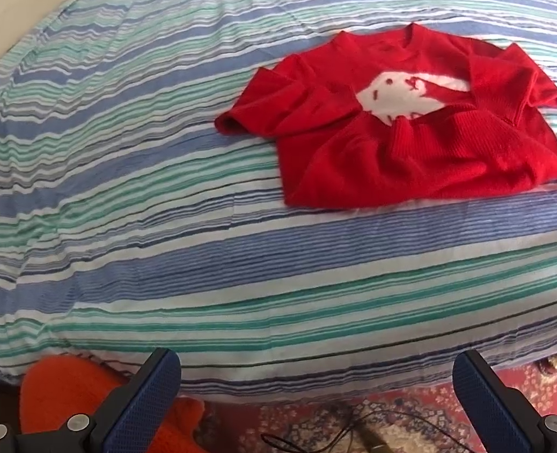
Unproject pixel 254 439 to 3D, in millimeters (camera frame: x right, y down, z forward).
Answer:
(-63, 451, 606)

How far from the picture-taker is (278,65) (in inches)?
18.42

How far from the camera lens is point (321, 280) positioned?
0.281m

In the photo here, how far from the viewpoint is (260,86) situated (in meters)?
0.430

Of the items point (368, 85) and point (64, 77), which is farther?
point (64, 77)

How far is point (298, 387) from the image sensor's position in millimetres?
245

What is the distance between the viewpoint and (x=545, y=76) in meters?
0.326

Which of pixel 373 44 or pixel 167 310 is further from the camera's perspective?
pixel 373 44

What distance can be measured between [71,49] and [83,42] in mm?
47

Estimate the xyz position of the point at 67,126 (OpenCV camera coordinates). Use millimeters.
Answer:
(-440, -215, 566)

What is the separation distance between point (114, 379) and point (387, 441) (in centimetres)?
55.3

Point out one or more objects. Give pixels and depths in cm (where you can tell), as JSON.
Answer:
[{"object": "striped bedcover", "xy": [159, 234], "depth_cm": 36.3}, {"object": "small red knit sweater", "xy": [404, 126], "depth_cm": 31.7}, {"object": "black cable", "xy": [298, 450]}]

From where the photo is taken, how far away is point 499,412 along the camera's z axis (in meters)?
0.065

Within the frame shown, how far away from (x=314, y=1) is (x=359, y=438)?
0.930m

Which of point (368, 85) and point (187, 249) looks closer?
point (187, 249)

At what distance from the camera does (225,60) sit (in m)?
0.544

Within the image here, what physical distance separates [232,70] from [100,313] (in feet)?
1.389

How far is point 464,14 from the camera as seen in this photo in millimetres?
479
